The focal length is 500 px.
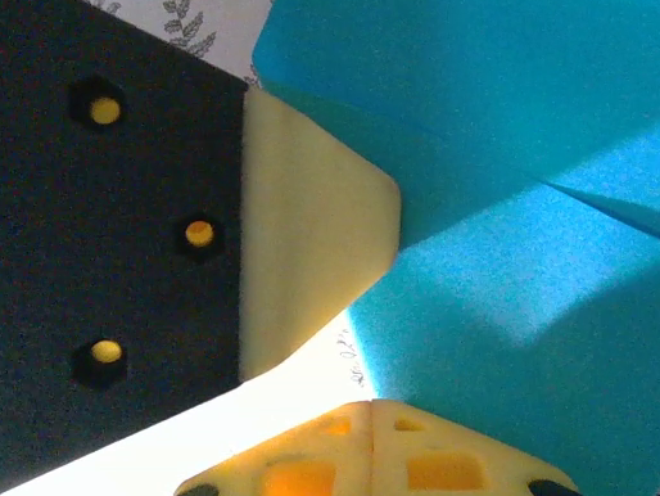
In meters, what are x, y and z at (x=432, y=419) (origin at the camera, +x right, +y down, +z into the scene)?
(0.017, 0.028, 0.081)

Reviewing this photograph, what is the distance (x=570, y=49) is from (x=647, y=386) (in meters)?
0.05

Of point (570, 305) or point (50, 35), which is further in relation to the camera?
point (570, 305)

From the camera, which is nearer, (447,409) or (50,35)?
(50,35)

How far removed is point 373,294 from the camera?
0.10m

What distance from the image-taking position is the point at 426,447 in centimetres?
7.2

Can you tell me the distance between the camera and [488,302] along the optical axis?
8.3cm

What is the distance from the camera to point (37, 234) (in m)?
0.05

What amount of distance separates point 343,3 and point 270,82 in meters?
0.02

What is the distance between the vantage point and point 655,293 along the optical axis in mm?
67

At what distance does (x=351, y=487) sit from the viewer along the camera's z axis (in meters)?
0.06

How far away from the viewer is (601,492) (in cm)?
7.7

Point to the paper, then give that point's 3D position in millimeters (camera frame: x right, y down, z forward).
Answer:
(568, 184), at (36, -10, 72)

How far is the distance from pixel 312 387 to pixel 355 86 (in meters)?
0.06

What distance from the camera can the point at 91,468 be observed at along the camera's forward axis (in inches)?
7.05

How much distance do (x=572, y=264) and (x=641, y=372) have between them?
1.8 centimetres

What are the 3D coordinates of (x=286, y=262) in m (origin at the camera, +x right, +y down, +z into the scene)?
(-0.005, 0.002, 0.063)
